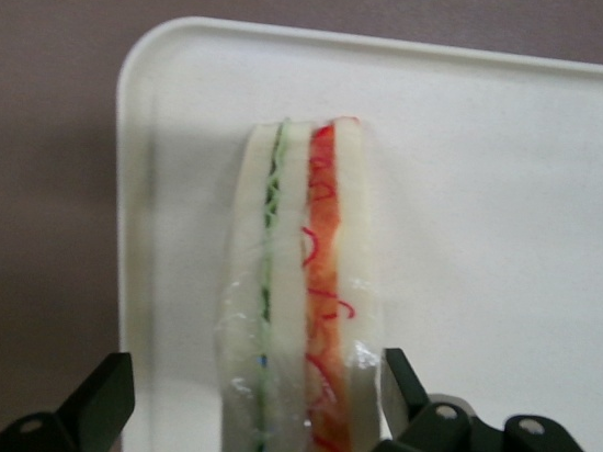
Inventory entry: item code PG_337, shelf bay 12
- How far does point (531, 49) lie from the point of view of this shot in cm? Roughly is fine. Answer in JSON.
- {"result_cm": 18}
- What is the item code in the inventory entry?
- PG_337
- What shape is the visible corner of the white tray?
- The visible corner of the tray is rounded.
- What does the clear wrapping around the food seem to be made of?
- Thin clear plastic
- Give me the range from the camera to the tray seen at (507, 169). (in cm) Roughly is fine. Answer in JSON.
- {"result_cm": 20}
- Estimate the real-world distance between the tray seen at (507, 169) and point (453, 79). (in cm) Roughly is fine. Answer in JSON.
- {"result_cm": 5}
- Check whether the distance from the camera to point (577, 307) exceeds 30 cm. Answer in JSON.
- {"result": false}
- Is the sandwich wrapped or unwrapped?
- Wrapped
